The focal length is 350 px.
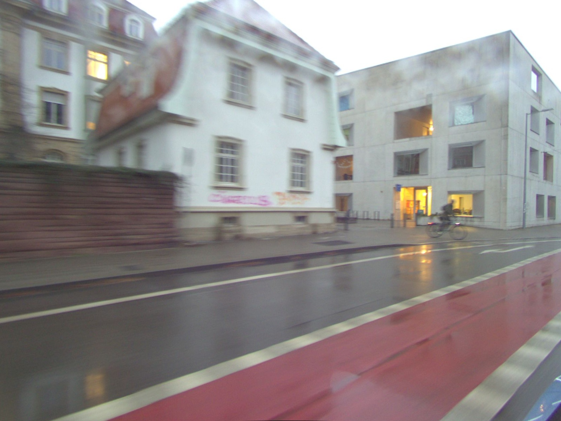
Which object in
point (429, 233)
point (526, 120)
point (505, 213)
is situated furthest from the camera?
point (526, 120)

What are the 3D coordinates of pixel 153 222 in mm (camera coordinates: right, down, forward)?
(-3969, 358, 10932)

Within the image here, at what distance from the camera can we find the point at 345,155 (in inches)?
1433

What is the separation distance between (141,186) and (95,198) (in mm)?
1306

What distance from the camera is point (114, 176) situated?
1014 cm

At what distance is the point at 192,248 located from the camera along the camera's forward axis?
36.2 feet

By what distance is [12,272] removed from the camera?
7.32 meters

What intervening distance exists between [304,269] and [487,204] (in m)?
17.1

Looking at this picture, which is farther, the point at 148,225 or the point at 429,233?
the point at 429,233

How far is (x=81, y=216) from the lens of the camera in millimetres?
9625

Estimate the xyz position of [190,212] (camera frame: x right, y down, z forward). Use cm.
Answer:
(-322, 8, 1261)

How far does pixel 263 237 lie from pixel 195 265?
5.94m

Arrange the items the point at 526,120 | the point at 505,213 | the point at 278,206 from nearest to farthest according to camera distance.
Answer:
the point at 278,206 → the point at 505,213 → the point at 526,120

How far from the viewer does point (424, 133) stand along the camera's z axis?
34656mm

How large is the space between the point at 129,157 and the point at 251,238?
6785mm

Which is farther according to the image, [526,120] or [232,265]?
[526,120]

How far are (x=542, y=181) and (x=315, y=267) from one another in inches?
992

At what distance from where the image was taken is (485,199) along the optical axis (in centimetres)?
2553

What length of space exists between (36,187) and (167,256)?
3600 mm

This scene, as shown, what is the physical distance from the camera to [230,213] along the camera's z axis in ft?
44.9

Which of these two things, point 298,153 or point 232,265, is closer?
point 232,265

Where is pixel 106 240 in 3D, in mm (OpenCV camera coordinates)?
(-4980, 811, 10067)

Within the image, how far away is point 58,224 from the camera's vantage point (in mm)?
9315
